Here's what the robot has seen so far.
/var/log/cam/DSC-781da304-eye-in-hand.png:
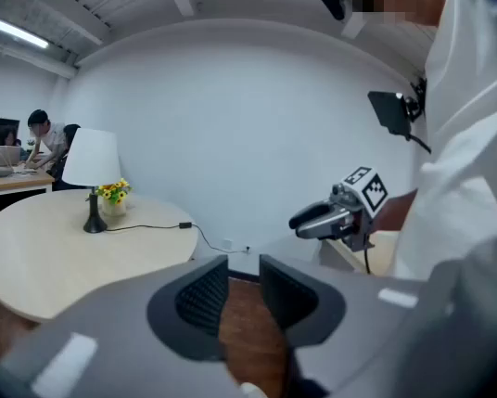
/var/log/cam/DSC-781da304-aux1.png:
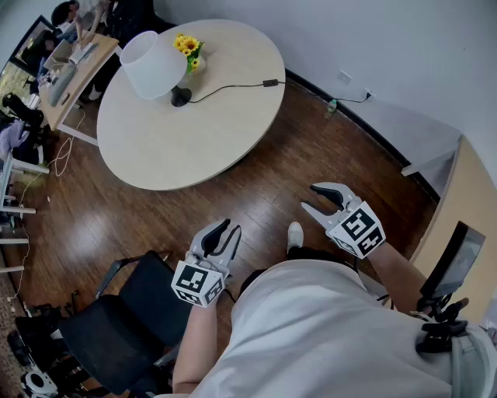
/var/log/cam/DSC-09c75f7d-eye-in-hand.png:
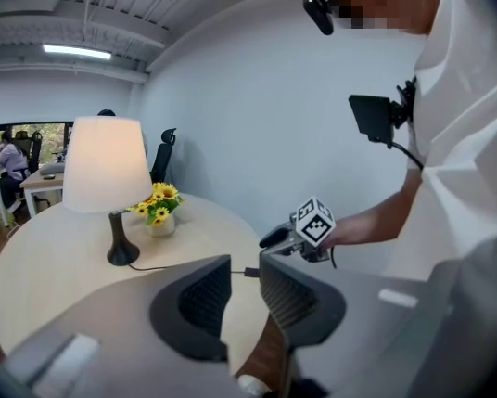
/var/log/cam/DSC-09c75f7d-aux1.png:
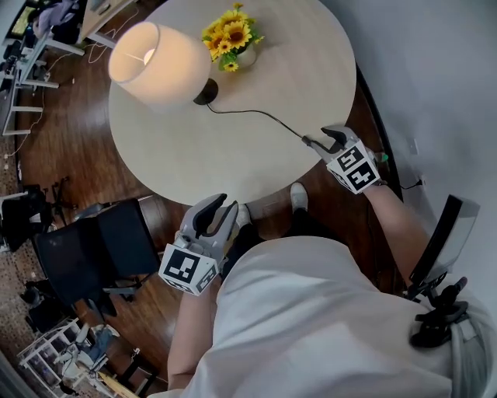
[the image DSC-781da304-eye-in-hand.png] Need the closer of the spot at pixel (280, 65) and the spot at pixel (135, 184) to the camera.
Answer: The spot at pixel (280, 65)
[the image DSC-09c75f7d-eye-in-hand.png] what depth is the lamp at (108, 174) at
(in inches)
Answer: 6.9 inches
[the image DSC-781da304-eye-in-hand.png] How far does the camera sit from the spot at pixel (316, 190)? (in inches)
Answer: 42.3 inches
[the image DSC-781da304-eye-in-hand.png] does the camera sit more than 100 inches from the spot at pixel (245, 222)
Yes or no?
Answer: No
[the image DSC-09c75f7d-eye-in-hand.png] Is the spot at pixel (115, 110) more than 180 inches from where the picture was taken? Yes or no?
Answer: No
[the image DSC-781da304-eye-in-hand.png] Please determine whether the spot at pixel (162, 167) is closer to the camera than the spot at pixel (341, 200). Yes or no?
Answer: No
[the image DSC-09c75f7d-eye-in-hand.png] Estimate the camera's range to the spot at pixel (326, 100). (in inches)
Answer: 24.7 inches
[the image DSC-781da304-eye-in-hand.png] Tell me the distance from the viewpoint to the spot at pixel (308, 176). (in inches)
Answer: 41.6 inches
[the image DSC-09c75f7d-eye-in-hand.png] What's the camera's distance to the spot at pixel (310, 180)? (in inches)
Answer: 30.3 inches
